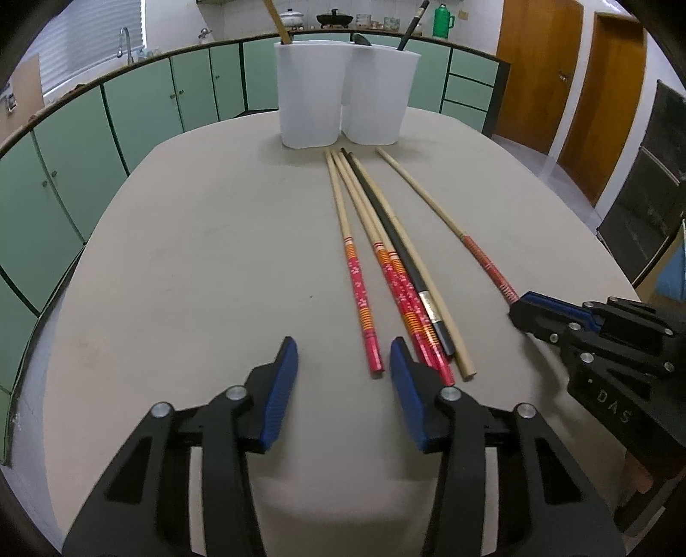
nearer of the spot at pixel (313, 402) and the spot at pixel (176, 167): The spot at pixel (313, 402)
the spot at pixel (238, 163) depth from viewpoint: 23.4 cm
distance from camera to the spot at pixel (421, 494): 7.9 cm
